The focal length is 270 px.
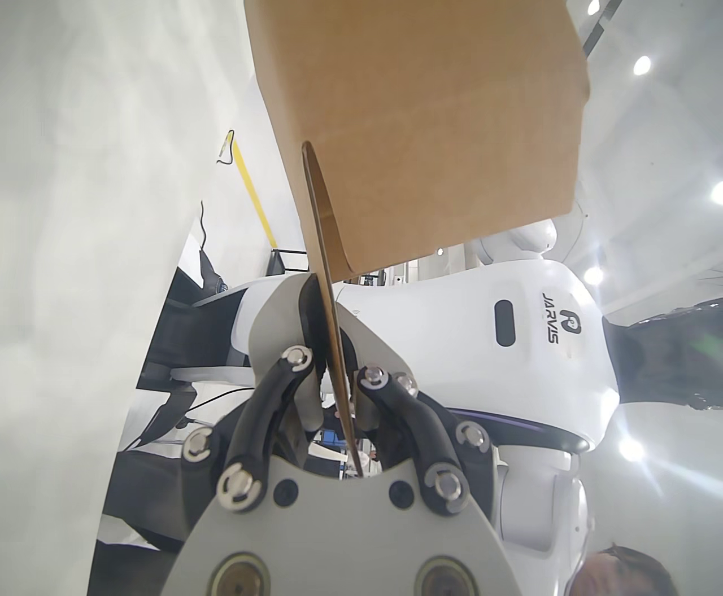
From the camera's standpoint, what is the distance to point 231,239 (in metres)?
1.76

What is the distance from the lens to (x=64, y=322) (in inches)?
7.71

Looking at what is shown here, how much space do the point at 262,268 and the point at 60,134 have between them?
7.525 feet

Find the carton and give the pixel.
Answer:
[429,129]

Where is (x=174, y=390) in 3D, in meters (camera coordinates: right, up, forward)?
(-0.481, -0.246, 0.745)

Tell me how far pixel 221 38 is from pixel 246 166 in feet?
5.51

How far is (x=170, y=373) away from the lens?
2.472 ft

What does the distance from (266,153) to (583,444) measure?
8.303ft

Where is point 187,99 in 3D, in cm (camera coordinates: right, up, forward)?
(-19.4, 25.1, 31.6)

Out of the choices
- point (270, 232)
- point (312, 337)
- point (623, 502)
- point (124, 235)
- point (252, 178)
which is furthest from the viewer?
point (623, 502)

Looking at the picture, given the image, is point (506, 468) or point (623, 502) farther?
point (623, 502)

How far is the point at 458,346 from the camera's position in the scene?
0.39m

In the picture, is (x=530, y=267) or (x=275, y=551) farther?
(x=530, y=267)

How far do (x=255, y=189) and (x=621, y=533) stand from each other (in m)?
5.75

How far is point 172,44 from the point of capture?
270 mm

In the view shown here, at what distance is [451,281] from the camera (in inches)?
17.77

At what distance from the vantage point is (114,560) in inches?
18.60

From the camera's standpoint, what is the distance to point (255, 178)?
2.03 meters
